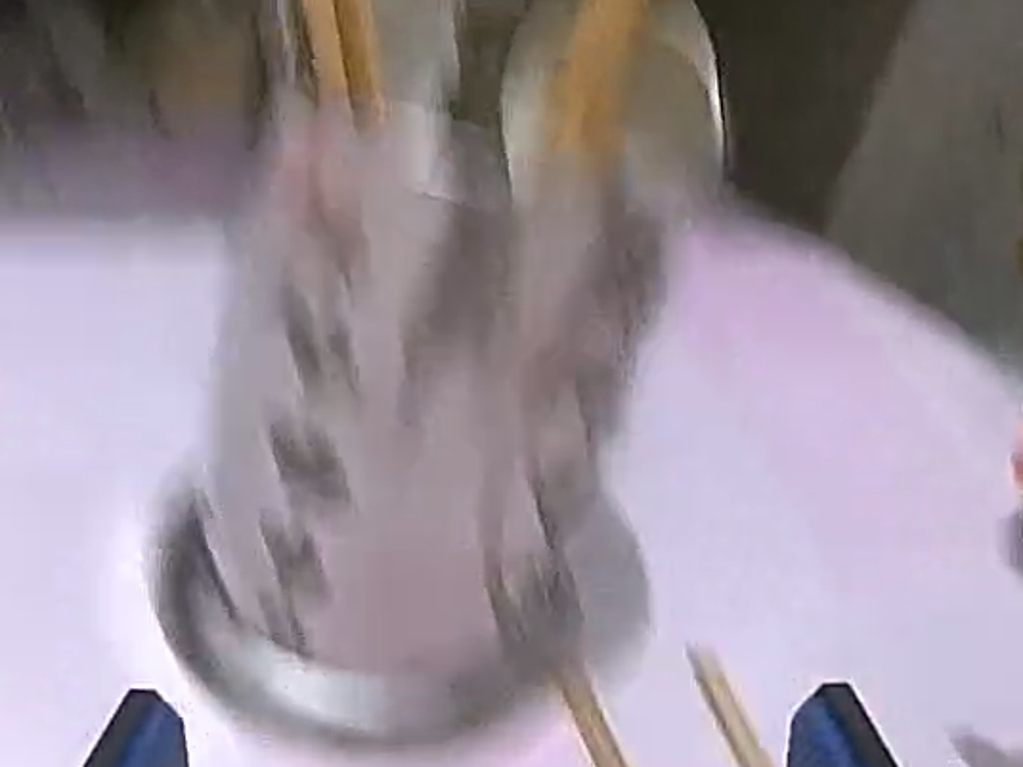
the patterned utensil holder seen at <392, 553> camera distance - 25.5cm.
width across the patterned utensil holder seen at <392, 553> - 8.8cm.
